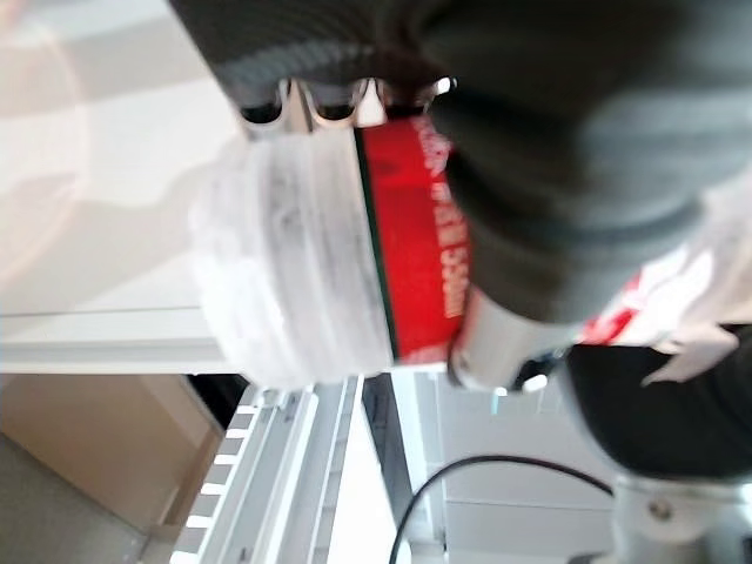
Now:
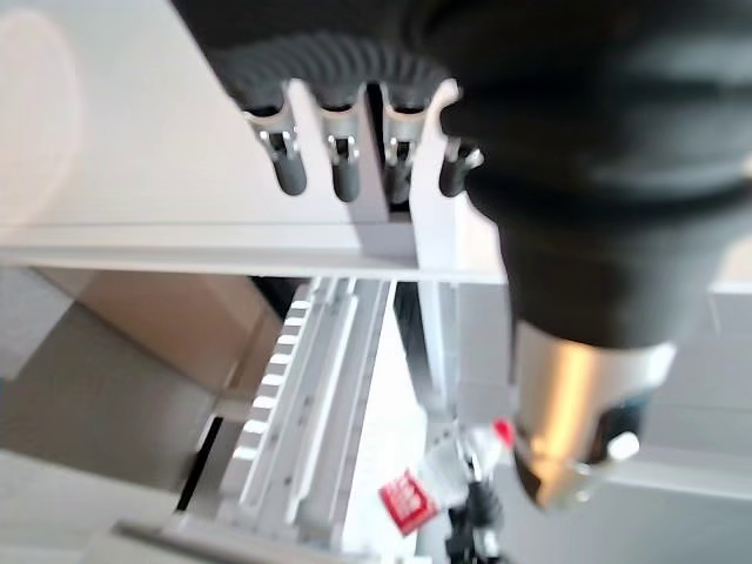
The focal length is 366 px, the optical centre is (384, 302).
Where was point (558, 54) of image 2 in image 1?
on the gripper
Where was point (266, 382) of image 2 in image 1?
[191, 520]
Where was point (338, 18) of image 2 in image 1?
on the gripper
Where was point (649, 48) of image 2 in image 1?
on the gripper
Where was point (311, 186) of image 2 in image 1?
[260, 266]
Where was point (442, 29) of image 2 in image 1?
on the gripper
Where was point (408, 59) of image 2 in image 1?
on the gripper
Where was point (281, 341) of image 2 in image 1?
[218, 459]
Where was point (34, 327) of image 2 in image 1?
out of view
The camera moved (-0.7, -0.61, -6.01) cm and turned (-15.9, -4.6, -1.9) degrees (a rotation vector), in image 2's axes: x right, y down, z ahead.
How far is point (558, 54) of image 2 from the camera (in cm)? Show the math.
Match in image 1: it moves with the camera, so can't triangulate
Depth by eye ~ 4.6 cm
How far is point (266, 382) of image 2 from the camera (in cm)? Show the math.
Match in image 1: (191, 520)
Lens distortion: small
With the camera's turn undone = (191, 520) rotated by (15.9, 4.6, 1.9) degrees = (241, 389)
Disparity in x = 241 - 266 = -25 px
Pixels from centre = 241 - 384 = -143 px
Depth = (focal length * move right - pixels from centre * move ahead) / disparity = (366 * (-0.7) - (-143) * (-6.01)) / (-25) = (-256.2 - 859.43) / (-25) = -1115.63 / (-25) = 44.6 cm
